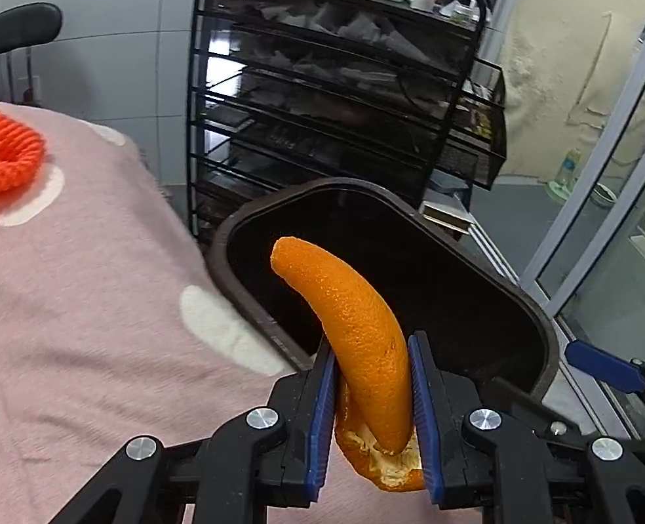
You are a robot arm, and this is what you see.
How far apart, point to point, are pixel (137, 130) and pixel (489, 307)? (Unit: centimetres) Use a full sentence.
The distance of pixel (137, 130) from pixel (489, 307) is about 128 cm.
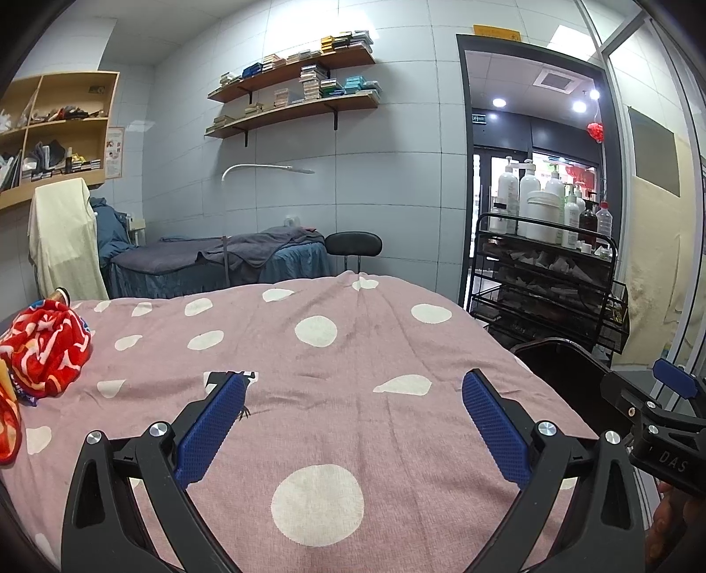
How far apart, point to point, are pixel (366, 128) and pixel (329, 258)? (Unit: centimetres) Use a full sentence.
The distance of pixel (366, 128) from pixel (329, 258) is about 78 cm.
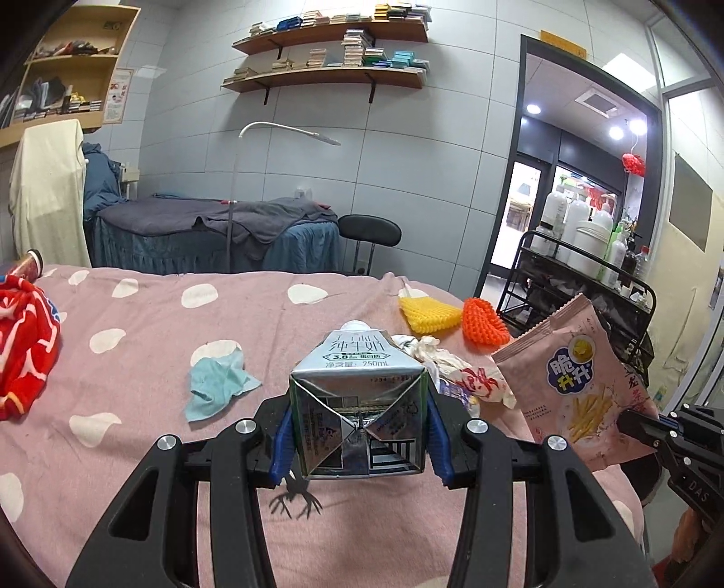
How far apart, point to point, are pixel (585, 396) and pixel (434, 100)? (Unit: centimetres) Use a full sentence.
The distance of pixel (585, 396) from pixel (434, 100) is about 144 cm.
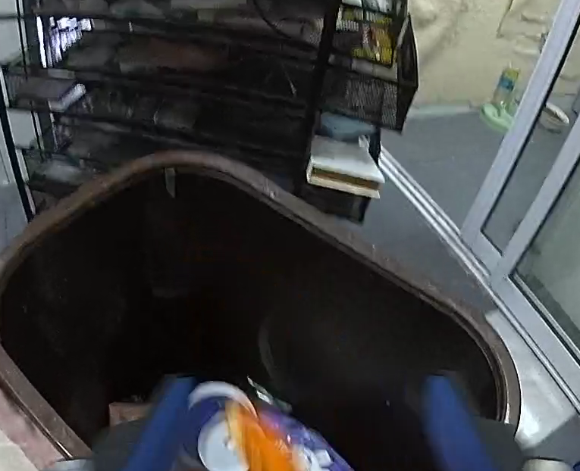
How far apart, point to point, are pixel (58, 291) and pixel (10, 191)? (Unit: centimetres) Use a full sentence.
The distance of pixel (58, 291) from pixel (10, 191) is about 116 cm.
